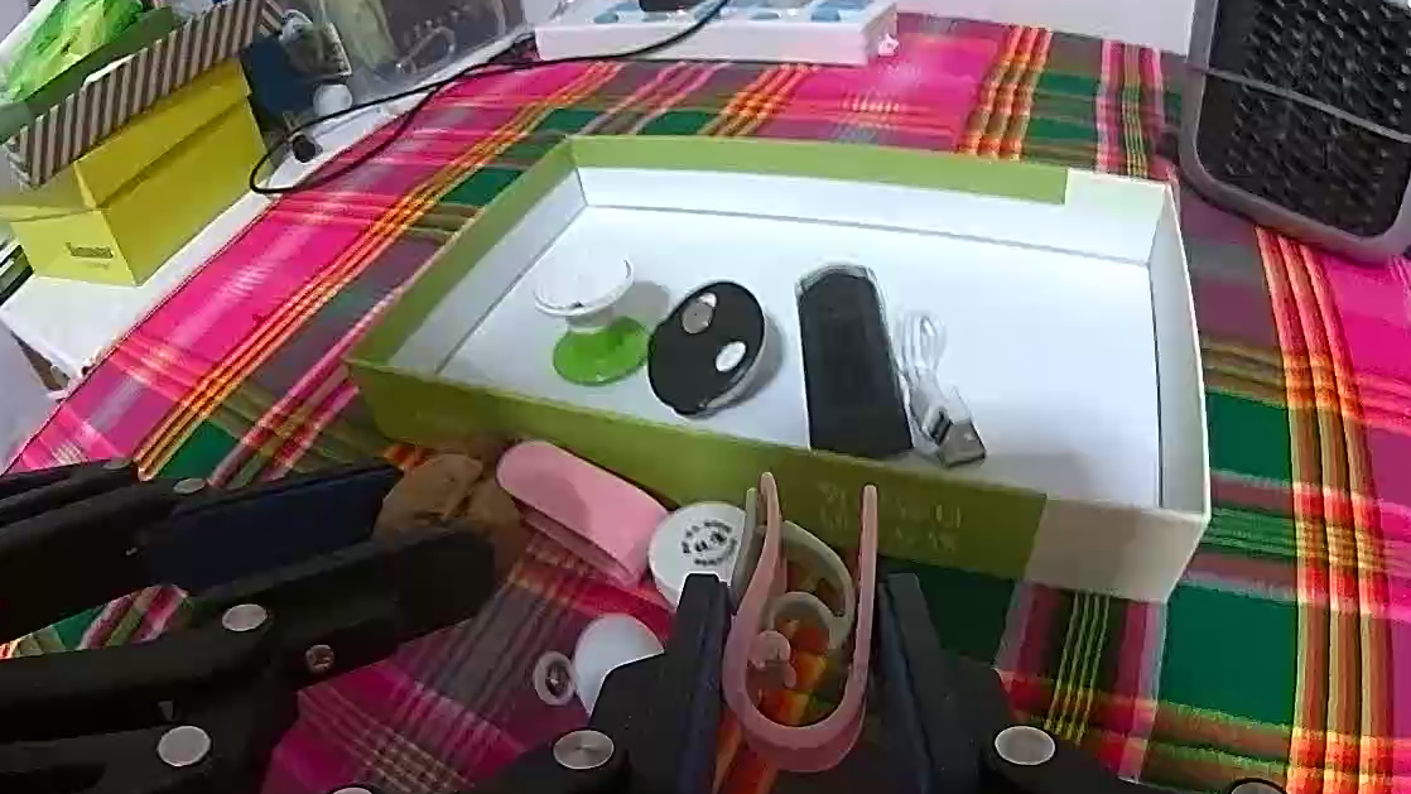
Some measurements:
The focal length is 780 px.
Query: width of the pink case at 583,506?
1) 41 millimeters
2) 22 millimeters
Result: 2
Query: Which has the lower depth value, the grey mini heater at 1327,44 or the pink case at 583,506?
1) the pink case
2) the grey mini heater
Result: 1
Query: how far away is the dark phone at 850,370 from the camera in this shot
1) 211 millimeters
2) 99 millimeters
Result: 1
